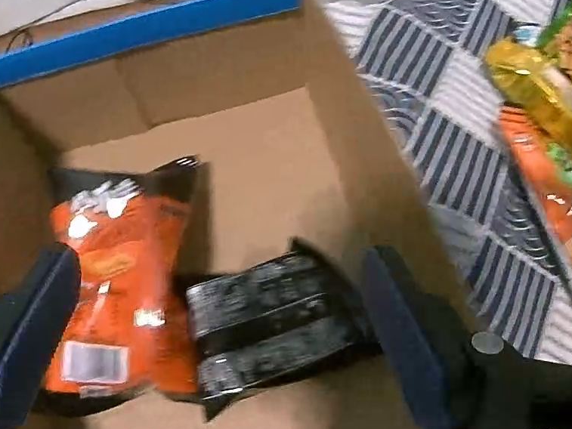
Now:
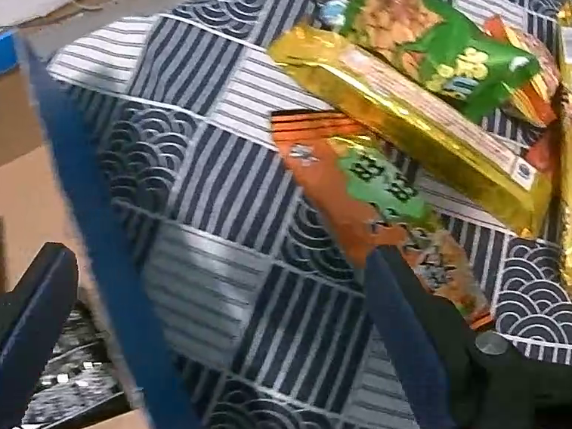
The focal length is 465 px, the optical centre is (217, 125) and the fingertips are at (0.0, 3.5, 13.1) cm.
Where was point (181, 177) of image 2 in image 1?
[410, 148]
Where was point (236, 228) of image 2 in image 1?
[459, 199]
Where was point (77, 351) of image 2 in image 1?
[313, 298]
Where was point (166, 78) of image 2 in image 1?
[392, 60]
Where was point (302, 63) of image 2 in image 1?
[512, 70]
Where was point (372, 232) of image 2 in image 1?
out of view
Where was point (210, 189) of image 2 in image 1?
[436, 162]
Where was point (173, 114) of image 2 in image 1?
[400, 93]
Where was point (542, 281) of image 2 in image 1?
out of view
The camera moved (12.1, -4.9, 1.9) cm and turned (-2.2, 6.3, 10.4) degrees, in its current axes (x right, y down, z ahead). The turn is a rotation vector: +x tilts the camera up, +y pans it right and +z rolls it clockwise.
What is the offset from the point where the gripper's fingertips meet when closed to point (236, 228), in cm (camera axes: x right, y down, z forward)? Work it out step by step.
Same point in image 1: (459, 199)
Lens distortion: too large to triangulate
Estimated depth ≈ 27.4 cm
Right of the camera ≈ 1.2 cm
Down from the camera ≈ 6.2 cm
From the fingertips = (right, down, depth) - fingertips = (1.2, 6.2, 27.4) - (0.0, 3.5, 13.1) = (1.2, 2.7, 14.3) cm
Between the fingers? no
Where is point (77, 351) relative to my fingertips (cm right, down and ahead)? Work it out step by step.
Same point in image 1: (313, 298)
Lens distortion: too large to triangulate
Estimated depth ≈ 23.2 cm
Right of the camera ≈ -7.9 cm
Down from the camera ≈ 12.8 cm
From the fingertips = (right, down, depth) - fingertips = (-7.9, 12.8, 23.2) - (0.0, 3.5, 13.1) = (-7.9, 9.3, 10.1) cm
Between the fingers? no
